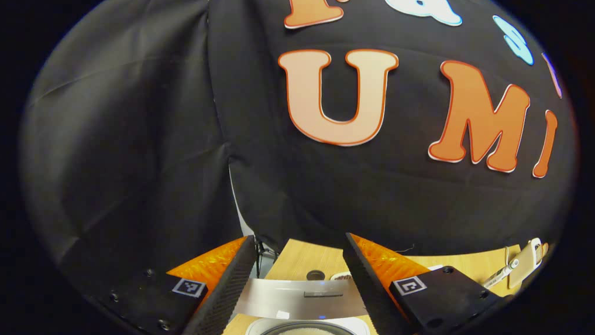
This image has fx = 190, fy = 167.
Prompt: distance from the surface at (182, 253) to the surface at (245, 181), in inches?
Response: 17.9 in

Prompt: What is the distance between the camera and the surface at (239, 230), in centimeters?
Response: 91.7 cm

